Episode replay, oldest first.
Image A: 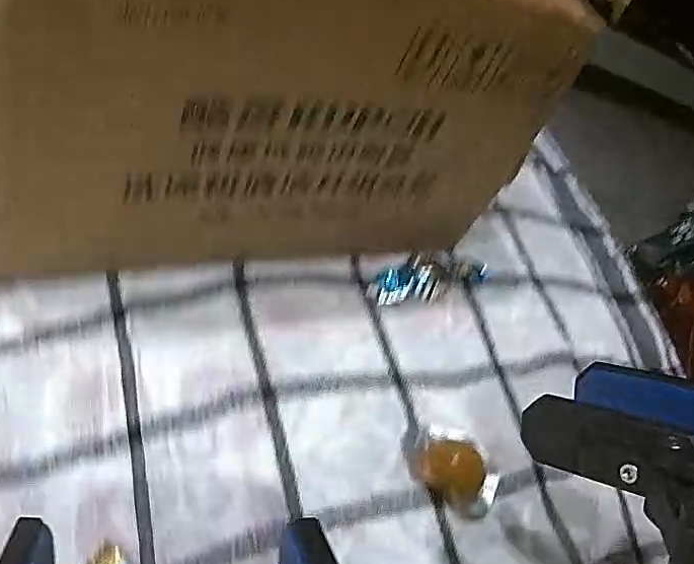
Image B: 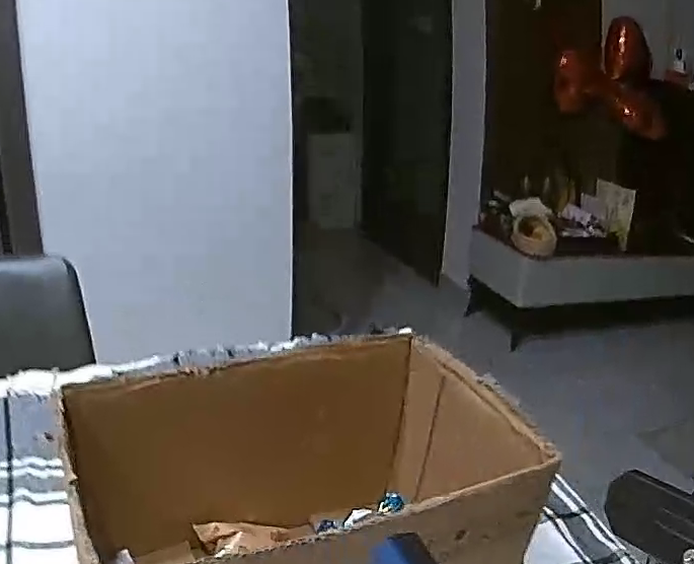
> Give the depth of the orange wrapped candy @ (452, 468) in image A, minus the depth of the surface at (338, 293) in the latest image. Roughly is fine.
-264 centimetres
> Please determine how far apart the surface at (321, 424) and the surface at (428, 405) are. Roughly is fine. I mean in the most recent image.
7 centimetres
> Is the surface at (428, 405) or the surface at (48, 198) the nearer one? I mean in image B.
The surface at (428, 405)
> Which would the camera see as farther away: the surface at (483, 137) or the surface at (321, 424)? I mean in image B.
The surface at (483, 137)
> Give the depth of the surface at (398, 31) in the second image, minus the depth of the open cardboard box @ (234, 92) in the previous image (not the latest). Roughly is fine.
293 centimetres
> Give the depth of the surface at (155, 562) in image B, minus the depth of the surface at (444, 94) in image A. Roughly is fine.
14 centimetres
